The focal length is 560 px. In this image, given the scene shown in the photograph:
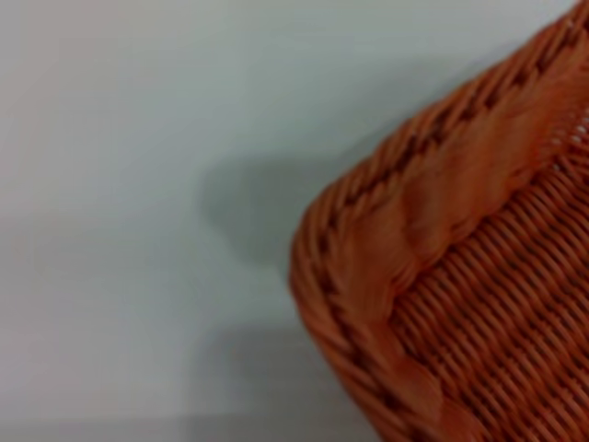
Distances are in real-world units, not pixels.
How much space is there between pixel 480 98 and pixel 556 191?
4.13 inches

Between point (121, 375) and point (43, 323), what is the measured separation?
1.78 inches

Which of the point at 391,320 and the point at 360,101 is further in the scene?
the point at 360,101

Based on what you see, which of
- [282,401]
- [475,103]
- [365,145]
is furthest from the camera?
[365,145]

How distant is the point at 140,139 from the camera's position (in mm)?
295

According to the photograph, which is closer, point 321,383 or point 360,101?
point 321,383

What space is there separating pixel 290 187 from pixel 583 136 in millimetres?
148

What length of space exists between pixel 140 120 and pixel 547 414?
242 millimetres

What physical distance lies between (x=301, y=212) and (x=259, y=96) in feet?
0.235

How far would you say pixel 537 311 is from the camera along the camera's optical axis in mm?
263

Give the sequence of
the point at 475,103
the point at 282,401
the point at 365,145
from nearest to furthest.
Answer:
the point at 475,103
the point at 282,401
the point at 365,145

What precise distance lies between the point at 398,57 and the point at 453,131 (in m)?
0.126

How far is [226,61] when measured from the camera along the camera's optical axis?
0.313 meters

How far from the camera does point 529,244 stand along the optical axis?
0.273 m

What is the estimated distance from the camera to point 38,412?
250 mm

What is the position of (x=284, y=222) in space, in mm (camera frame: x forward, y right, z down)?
(280, -2, -1)

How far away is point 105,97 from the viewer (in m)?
0.304

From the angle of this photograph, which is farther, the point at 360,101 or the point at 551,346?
the point at 360,101

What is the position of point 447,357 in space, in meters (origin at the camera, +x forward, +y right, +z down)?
(0.255, 0.072, 0.061)

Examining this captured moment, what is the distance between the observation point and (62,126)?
0.297 m

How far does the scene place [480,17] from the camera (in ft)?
1.063

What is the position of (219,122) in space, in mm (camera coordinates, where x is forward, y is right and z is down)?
(299, -37, -54)

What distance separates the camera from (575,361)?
0.257 metres
